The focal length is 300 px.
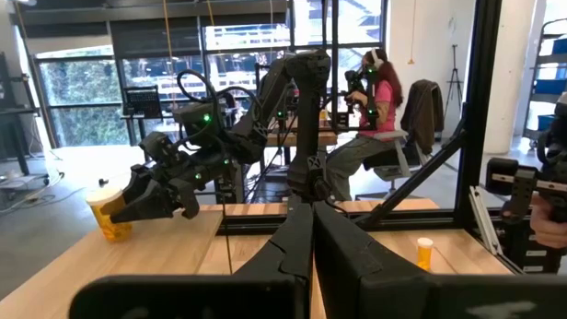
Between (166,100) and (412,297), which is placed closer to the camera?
(412,297)

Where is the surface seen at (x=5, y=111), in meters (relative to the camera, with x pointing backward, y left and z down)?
(-3.293, 3.100, -0.539)

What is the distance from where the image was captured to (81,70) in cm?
416.0

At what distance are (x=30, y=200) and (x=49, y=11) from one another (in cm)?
259.3

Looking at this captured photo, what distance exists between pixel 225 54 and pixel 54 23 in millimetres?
2344

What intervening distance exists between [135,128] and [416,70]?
13.040ft

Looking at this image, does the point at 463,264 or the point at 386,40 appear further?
the point at 386,40

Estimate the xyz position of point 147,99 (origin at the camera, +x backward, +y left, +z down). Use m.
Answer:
(-3.959, 1.810, -0.802)

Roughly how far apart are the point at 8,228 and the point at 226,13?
3.441m

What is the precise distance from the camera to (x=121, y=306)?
0.036m

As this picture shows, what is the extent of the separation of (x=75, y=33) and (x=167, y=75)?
1356 millimetres

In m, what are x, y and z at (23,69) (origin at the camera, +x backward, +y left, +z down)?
(-3.812, 3.356, -1.158)

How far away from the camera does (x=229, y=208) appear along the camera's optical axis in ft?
2.902

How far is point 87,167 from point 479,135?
469.8 cm

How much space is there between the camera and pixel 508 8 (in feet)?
11.979

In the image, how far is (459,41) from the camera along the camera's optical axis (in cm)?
390.7

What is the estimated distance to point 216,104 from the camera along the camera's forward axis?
492mm

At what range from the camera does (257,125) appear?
0.561 meters

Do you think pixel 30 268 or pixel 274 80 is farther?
pixel 30 268

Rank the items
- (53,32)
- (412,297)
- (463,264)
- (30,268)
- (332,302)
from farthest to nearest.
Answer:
(53,32) → (30,268) → (463,264) → (332,302) → (412,297)

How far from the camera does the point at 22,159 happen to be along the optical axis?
3.539 metres

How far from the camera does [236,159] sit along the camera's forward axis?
1.787 feet

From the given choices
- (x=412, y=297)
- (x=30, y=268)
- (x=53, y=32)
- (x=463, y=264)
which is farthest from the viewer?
(x=53, y=32)
